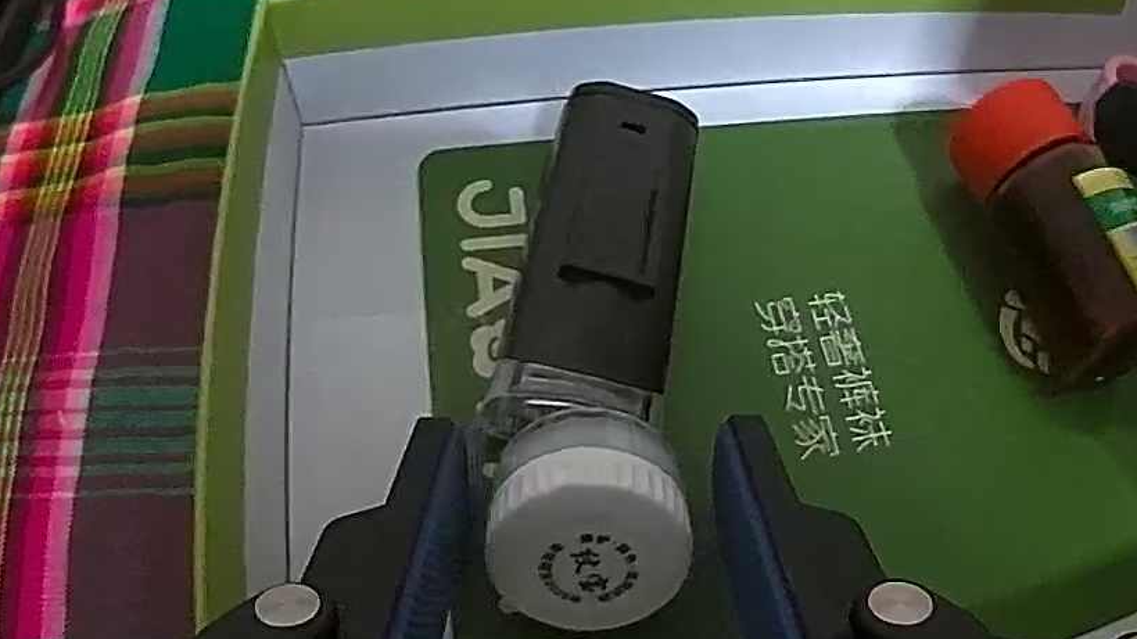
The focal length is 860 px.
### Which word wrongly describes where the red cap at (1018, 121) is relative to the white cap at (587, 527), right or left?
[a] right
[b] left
[b] left

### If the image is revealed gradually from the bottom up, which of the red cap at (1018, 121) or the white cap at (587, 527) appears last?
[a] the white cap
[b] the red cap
[b] the red cap

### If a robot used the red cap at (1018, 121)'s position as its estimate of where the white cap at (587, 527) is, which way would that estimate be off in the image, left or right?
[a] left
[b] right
[b] right

